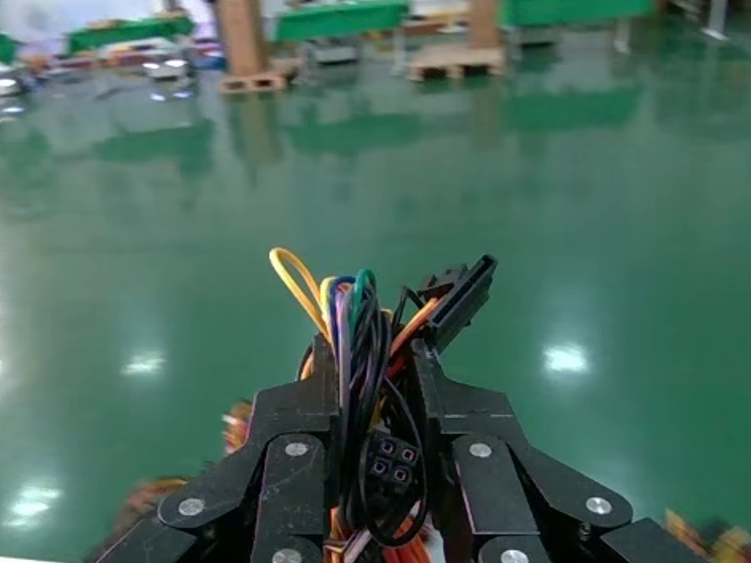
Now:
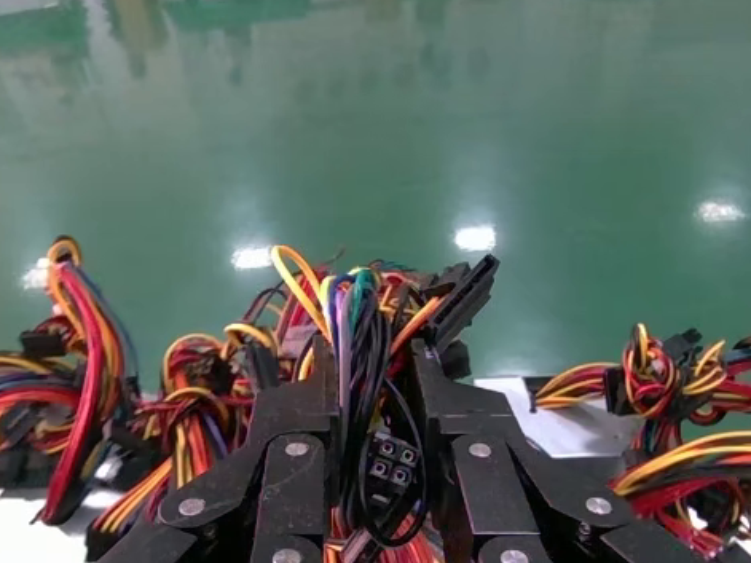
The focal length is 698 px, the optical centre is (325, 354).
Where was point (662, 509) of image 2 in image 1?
out of view
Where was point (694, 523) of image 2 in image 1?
out of view
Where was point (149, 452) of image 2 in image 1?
hidden
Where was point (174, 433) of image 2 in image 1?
hidden
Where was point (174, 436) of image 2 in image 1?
hidden
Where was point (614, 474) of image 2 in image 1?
out of view
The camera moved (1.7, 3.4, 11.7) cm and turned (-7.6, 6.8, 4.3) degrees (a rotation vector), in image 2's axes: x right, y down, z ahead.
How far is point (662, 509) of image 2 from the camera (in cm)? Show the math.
Same point in image 1: out of view, so can't triangulate
Depth ≈ 31.4 cm
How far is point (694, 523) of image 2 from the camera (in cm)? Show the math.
Same point in image 1: out of view, so can't triangulate
Depth ≈ 31.9 cm
